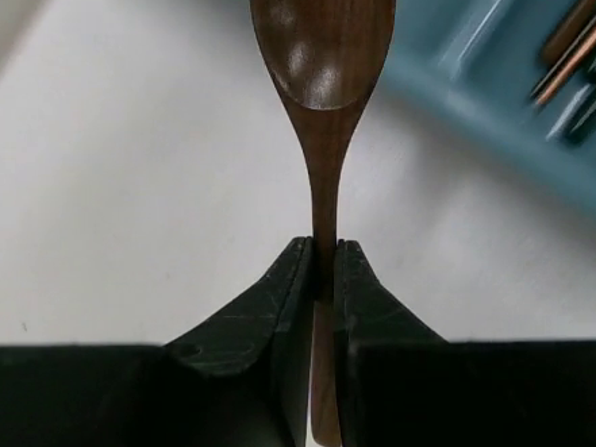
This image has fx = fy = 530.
Estimate depth: the spot at (589, 331). Use a full sentence.
=> The spot at (589, 331) sits 285 mm from the camera.
I'd like to know the distance between the spot at (589, 331) and the spot at (152, 319). Reply in plain English.
=> Straight-line distance, the spot at (589, 331) to the spot at (152, 319): 271 mm.
If you measured from the camera, would the spot at (152, 319) or the spot at (223, 442) be closer? Use a full sentence.
=> The nearer to the camera, of the spot at (152, 319) and the spot at (223, 442), is the spot at (223, 442).
Estimate the camera's range to the spot at (110, 53). Use a full sentence.
=> The spot at (110, 53) appears at a camera distance of 365 mm.
what is distance of the spot at (123, 307) to the camera
Use a full sentence.
=> By my estimate, the spot at (123, 307) is 369 mm from the camera.
Let me know the depth of the spot at (47, 299). Use a full sentence.
=> The spot at (47, 299) lies at roughly 386 mm from the camera.
